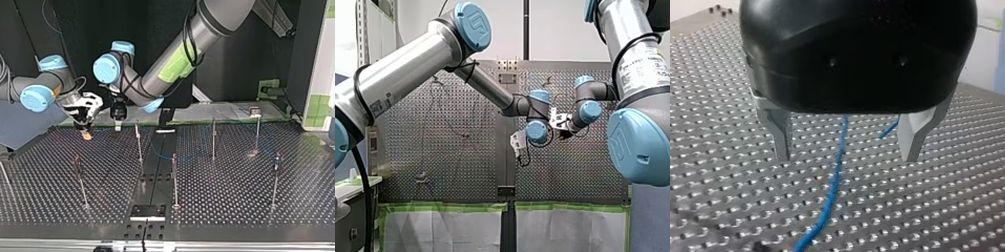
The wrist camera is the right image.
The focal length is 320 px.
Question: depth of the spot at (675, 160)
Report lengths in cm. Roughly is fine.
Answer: 33

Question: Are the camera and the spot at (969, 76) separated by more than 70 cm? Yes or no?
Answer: yes

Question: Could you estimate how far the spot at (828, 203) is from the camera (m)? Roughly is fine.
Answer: 0.33

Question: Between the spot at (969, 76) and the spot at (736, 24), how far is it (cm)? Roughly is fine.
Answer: 74

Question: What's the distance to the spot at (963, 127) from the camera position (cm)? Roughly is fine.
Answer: 53

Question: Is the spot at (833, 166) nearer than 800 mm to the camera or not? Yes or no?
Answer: yes

